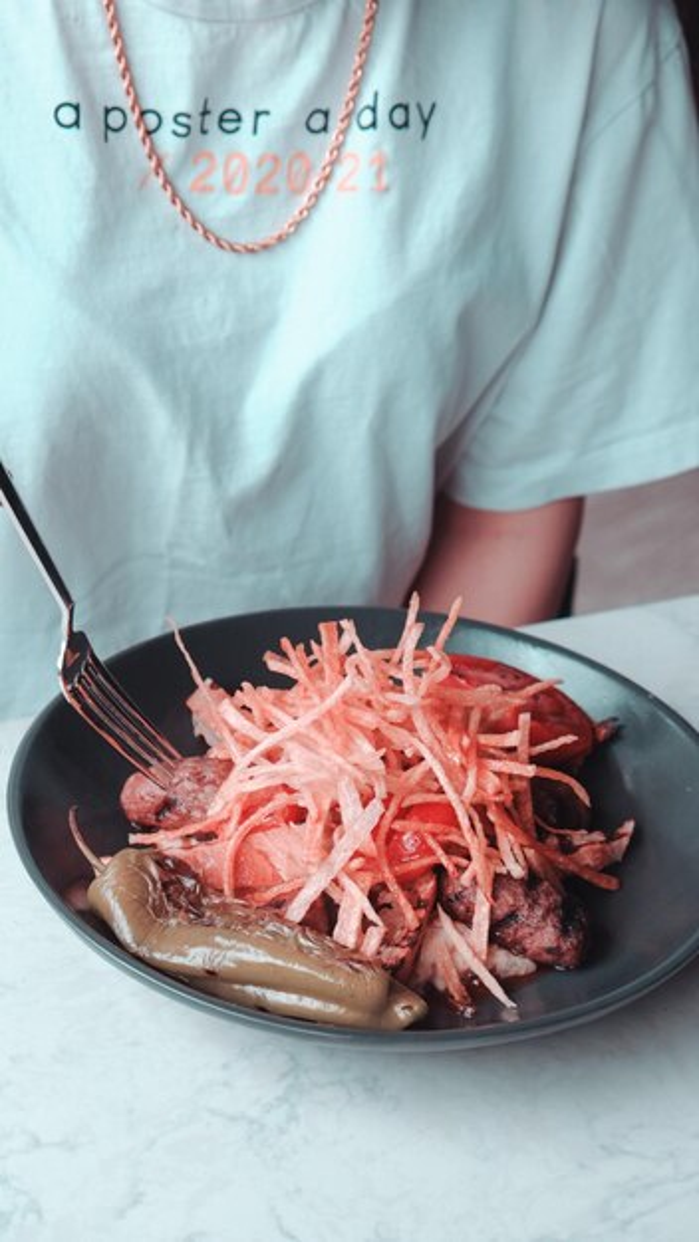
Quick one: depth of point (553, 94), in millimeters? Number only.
1082
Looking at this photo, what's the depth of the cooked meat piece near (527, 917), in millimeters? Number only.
782
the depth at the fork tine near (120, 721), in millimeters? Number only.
861
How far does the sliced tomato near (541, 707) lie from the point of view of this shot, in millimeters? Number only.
859
